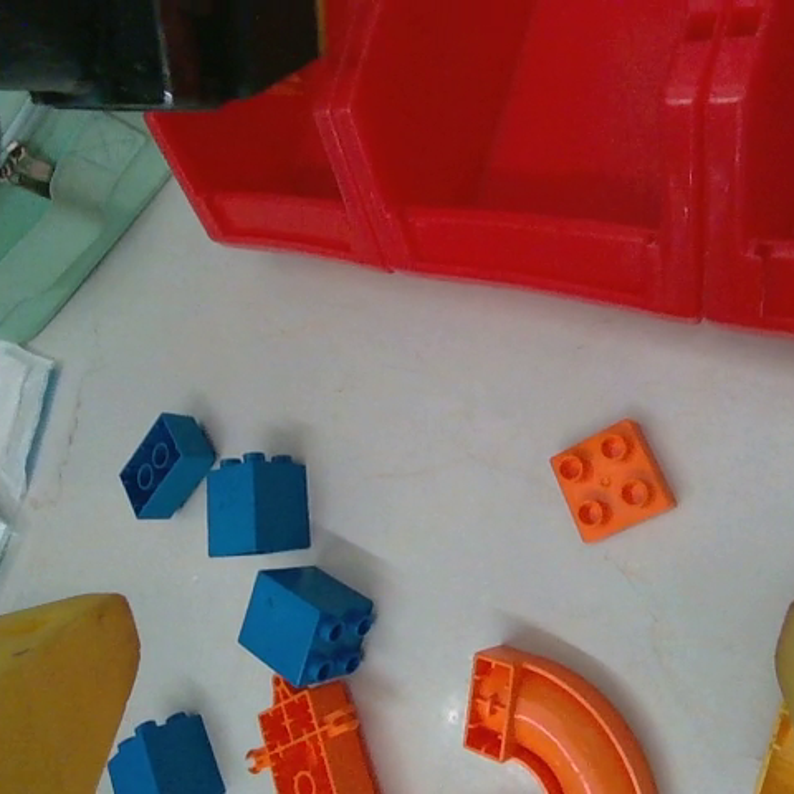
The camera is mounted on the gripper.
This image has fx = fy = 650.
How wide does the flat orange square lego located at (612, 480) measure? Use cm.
Approximately 3.2 cm
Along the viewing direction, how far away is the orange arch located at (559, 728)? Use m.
Approximately 0.205 m
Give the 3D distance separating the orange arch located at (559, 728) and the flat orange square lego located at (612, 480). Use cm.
Approximately 8.1 cm
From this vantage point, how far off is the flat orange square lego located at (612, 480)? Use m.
Approximately 0.213 m
